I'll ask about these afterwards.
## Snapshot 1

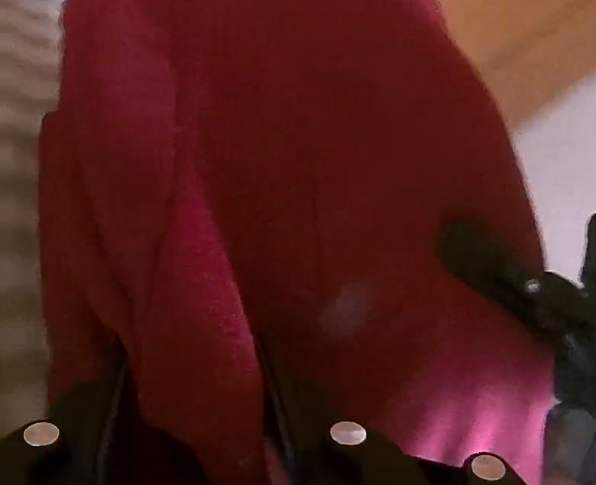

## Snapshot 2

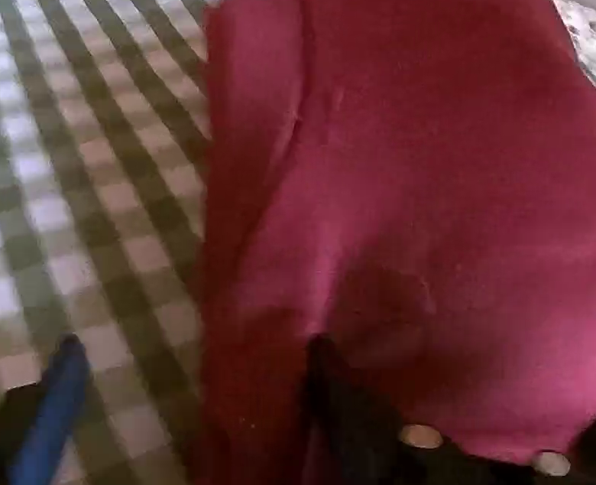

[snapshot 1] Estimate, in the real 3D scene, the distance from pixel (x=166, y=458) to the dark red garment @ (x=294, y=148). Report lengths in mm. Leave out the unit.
97
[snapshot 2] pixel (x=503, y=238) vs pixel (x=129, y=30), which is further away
pixel (x=129, y=30)
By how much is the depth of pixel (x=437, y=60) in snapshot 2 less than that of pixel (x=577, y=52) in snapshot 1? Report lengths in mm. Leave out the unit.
777
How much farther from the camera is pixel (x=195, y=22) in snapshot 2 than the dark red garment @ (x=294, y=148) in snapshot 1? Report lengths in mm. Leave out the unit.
149
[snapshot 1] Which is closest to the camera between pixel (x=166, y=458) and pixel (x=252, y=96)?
pixel (x=166, y=458)
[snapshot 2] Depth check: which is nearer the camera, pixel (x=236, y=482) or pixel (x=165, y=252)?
pixel (x=236, y=482)
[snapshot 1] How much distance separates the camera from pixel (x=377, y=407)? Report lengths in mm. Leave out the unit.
124
